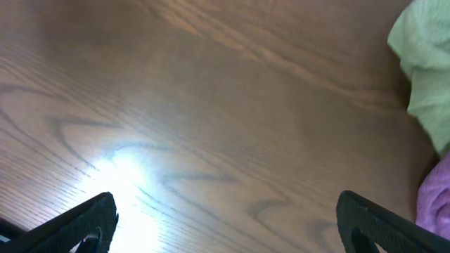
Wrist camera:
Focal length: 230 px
The approach-axis offset between the TCP and the green cloth @ <419, 36> is 261 mm.
Relative to the gripper, the green cloth @ <419, 36> is on the right.
